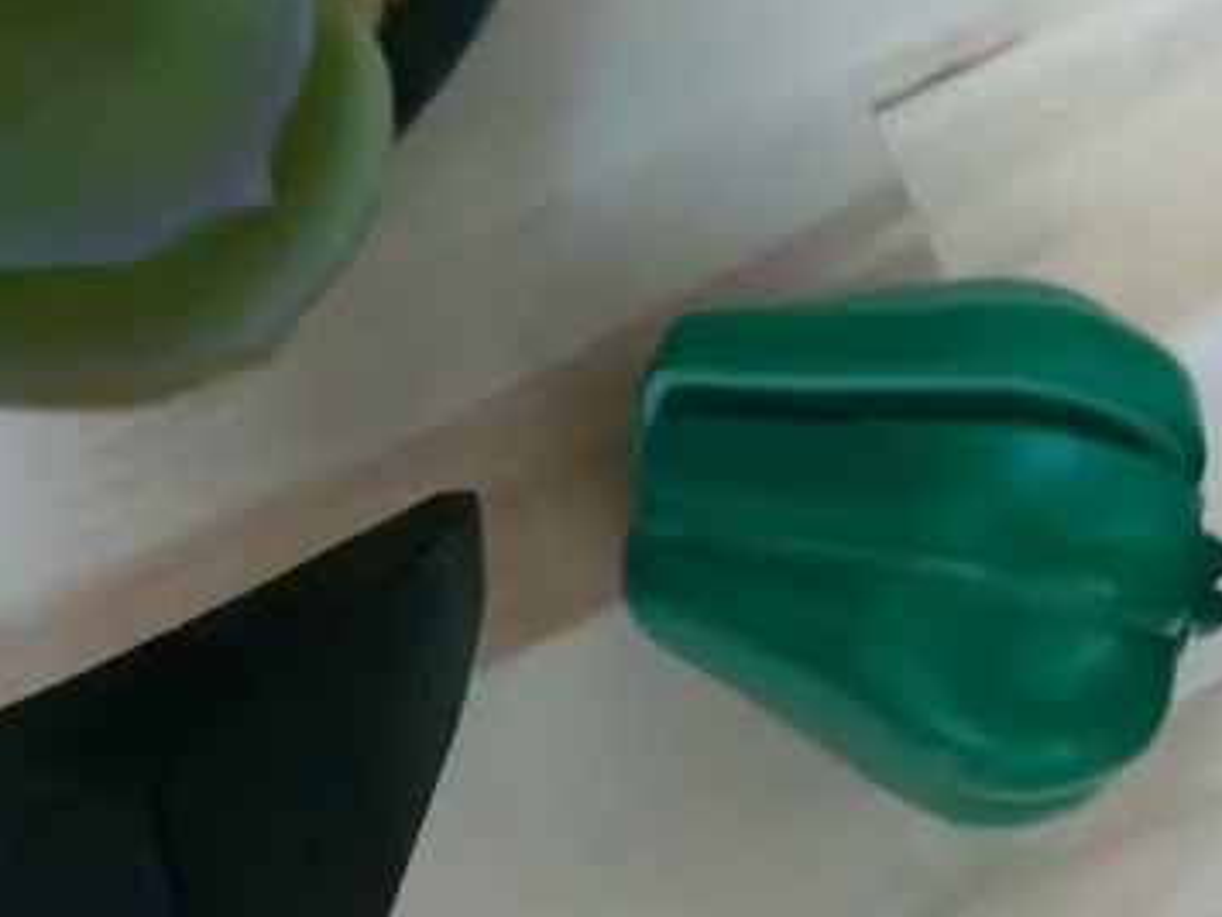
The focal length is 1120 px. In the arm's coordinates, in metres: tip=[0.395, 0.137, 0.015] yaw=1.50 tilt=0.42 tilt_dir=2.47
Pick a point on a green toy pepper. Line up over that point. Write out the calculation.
Green toy pepper: pixel (931, 564)
Where the gripper would land: (851, 535)
Error right in the picture ≈ 0.004 m
Error up in the picture ≈ -0.001 m
Picture right, in the arm's axes = (cos(yaw), sin(yaw)) = (cos(1.50), sin(1.50)) = (0.071, 0.997)
Picture up, in the arm's axes = (-sin(yaw), cos(yaw)) = (-0.997, 0.071)
Move = error right · picture right + error up · picture up = 0.004 · (0.071, 0.997) + (-0.001) · (-0.997, 0.071) = (0.001, 0.004) m
New position = tip + move = (0.395, 0.137) + (0.001, 0.004) = (0.396, 0.141) m
Length of the move = √(0.001² + 0.004²) = 0.004 m
Lined up before moving (within 0.02 m)? 0.004 < 0.02, so yes
